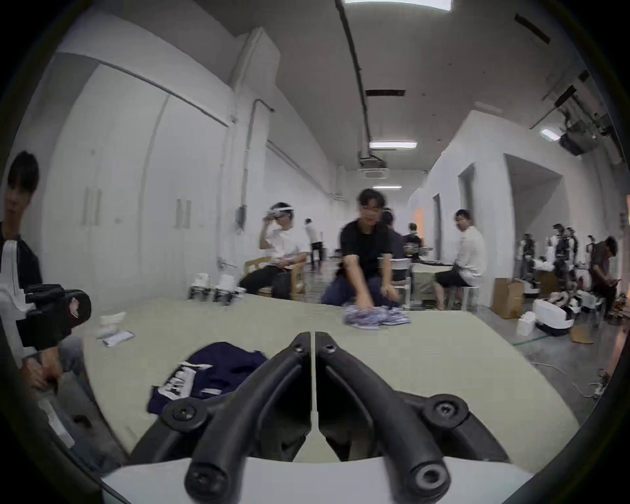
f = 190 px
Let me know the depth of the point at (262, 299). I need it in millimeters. 1239 millimeters
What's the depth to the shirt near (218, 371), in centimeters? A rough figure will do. 37 centimeters
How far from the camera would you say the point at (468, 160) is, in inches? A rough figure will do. 91 inches
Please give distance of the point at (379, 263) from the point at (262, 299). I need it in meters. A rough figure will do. 0.90 meters
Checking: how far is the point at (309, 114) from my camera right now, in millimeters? 5334 millimeters
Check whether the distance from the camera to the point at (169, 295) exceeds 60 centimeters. Yes
